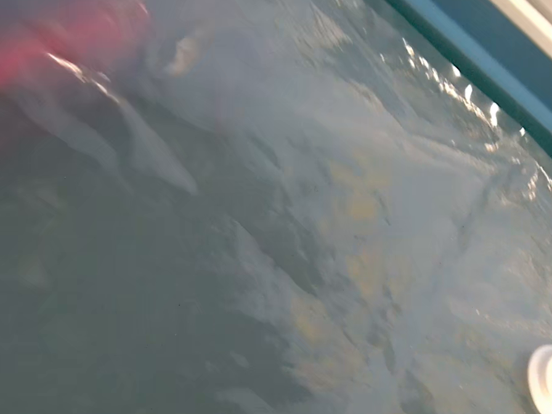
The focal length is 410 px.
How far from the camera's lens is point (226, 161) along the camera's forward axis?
0.226 meters

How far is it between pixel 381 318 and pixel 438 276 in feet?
0.157

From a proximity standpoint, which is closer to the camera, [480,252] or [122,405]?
[122,405]

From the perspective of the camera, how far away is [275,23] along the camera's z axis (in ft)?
0.919

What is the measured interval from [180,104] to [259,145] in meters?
0.042

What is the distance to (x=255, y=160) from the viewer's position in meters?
0.230

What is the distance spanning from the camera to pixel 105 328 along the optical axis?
18.2 centimetres

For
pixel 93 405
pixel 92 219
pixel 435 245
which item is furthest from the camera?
pixel 435 245

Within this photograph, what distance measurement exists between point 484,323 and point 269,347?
128mm

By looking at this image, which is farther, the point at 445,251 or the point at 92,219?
the point at 445,251

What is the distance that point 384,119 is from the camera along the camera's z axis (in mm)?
273

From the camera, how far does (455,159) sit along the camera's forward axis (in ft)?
0.910

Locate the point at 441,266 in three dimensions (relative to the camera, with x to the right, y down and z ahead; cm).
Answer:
(9.9, 3.3, 23.1)

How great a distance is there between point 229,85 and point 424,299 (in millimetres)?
153

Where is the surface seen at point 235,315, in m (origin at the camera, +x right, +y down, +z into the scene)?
(-0.018, 0.047, 0.193)

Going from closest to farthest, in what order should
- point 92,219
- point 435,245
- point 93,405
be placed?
1. point 93,405
2. point 92,219
3. point 435,245

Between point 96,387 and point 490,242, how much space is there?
0.749 ft

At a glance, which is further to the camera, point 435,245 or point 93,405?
point 435,245

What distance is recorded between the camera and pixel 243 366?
0.604ft

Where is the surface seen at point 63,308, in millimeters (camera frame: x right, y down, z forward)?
(-81, 40, 182)

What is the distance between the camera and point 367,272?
21.7 cm

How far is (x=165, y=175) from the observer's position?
0.214 m

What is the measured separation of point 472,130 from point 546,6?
9.6 cm
